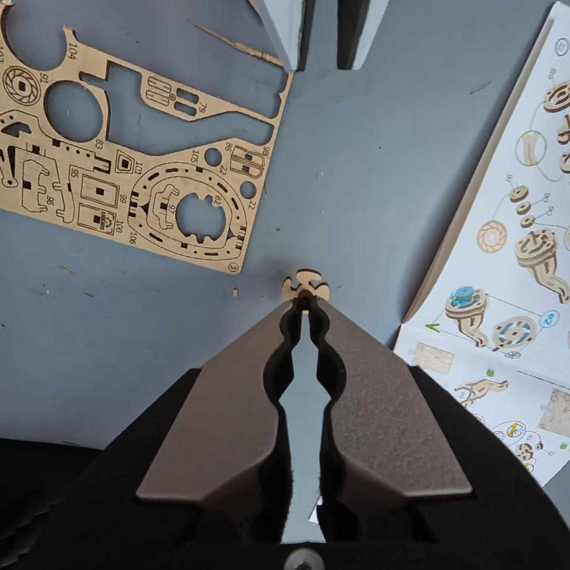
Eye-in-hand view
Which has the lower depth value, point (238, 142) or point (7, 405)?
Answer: point (238, 142)
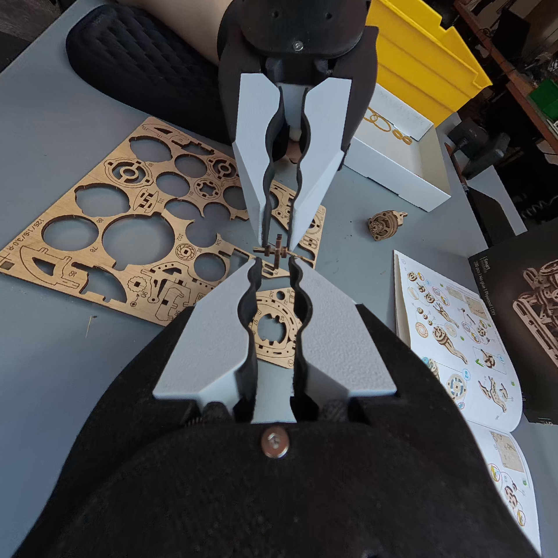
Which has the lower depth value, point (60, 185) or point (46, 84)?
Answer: point (60, 185)
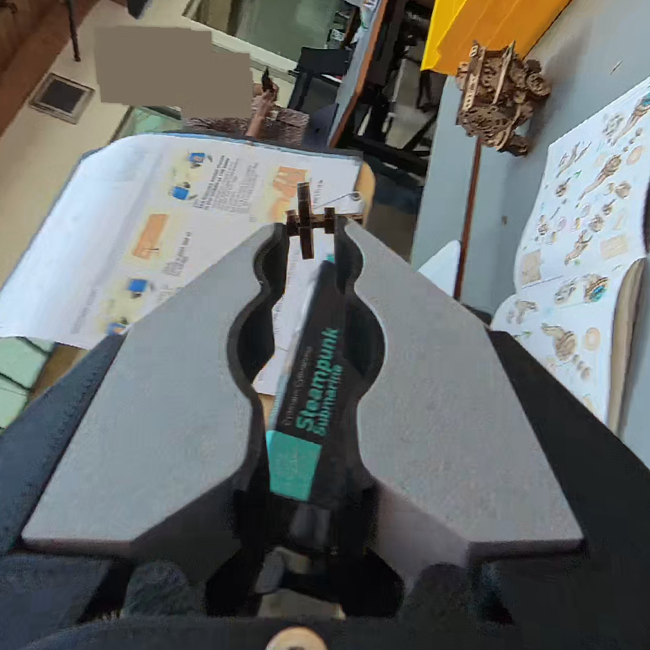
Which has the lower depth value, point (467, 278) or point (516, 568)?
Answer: point (516, 568)
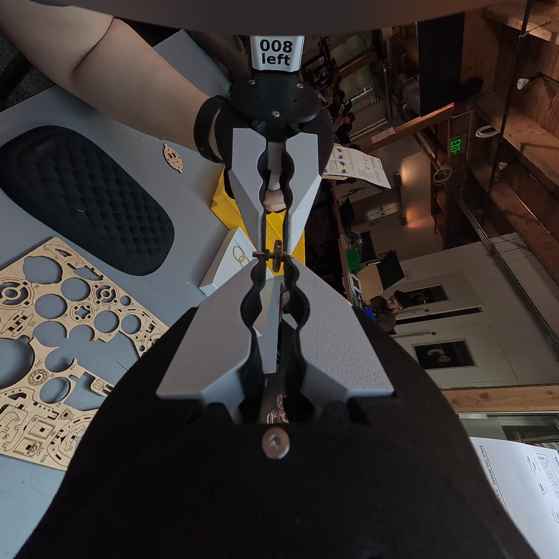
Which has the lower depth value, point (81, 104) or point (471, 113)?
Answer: point (81, 104)
